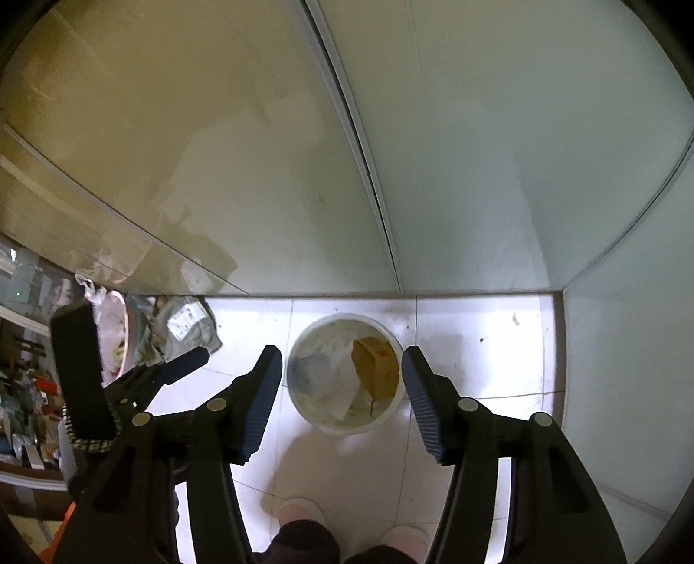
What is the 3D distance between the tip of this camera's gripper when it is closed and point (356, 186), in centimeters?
14.7

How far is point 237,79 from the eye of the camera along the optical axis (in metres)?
0.112

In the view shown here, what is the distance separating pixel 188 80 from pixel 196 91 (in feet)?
0.036

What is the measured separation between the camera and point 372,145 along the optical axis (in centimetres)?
16.5

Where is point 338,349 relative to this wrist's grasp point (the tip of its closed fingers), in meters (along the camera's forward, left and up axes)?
(0.336, 0.002, -0.075)

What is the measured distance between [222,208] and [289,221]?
0.074m

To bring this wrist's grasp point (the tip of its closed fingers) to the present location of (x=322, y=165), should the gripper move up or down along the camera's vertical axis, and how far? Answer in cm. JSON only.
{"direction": "up", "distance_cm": 13.0}

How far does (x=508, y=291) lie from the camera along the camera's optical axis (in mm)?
429

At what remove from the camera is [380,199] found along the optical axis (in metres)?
0.228

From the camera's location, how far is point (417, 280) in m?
0.413

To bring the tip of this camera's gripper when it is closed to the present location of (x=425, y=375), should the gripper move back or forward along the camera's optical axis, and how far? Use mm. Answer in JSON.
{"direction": "back", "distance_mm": 35}

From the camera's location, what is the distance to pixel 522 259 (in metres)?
0.298

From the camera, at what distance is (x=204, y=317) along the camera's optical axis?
649mm

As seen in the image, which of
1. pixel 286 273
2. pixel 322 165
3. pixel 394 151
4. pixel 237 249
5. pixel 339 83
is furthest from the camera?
pixel 286 273

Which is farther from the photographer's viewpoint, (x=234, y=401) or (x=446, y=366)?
(x=446, y=366)

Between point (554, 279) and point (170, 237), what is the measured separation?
61.2 cm

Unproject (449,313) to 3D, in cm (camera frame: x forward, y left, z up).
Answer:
(51.0, -22.4, -5.5)

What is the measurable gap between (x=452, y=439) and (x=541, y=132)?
7.41 inches

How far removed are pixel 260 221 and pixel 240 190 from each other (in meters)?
0.058

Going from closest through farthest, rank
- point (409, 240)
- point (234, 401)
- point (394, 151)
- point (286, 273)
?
point (234, 401), point (394, 151), point (409, 240), point (286, 273)

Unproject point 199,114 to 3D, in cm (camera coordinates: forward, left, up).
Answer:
(13.5, 9.5, 11.7)

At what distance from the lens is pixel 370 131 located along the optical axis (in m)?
0.153

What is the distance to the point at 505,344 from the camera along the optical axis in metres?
0.456

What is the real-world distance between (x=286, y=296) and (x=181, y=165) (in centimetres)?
46.6

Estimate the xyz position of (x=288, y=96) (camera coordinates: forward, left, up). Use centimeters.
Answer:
(12.8, 3.0, 11.3)

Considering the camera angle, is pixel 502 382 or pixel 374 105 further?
pixel 502 382

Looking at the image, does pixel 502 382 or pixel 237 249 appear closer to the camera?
pixel 237 249
